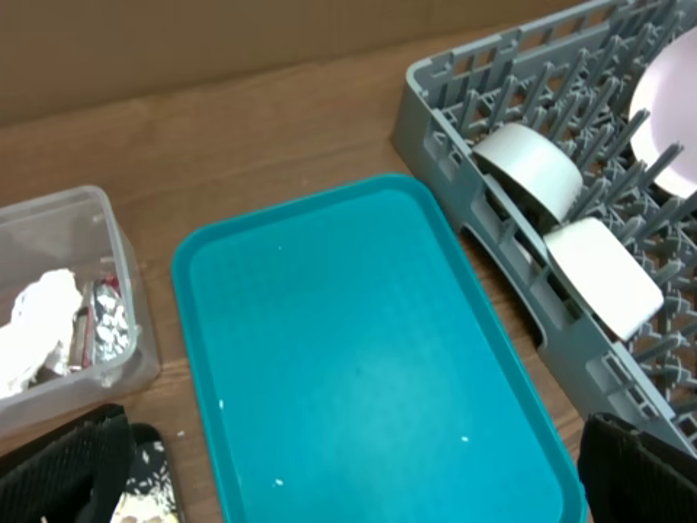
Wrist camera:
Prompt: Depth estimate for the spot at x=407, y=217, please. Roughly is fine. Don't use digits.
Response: Fifty-five centimetres.

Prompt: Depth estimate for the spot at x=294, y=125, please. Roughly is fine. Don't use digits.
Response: Sixty-two centimetres.

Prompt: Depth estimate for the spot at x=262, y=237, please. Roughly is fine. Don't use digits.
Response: Fifty-four centimetres.

